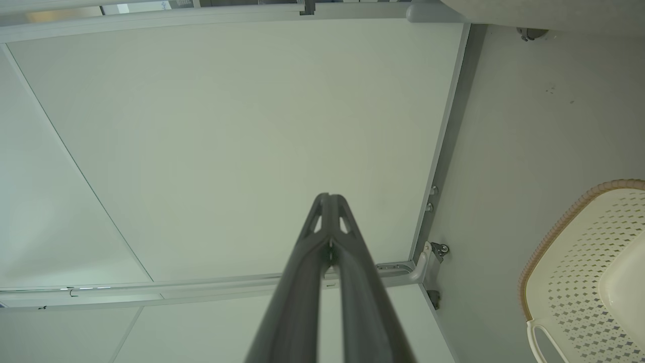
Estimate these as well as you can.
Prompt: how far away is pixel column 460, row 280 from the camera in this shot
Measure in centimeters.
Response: 87.0 centimeters

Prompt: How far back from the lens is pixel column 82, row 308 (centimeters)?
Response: 101.5 centimeters

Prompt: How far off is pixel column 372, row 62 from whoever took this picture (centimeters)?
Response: 67.1 centimeters

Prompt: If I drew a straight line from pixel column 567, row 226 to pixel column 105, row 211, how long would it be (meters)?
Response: 1.249 meters

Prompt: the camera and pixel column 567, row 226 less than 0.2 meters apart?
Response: no

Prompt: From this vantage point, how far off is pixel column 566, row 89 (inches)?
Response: 18.0 inches

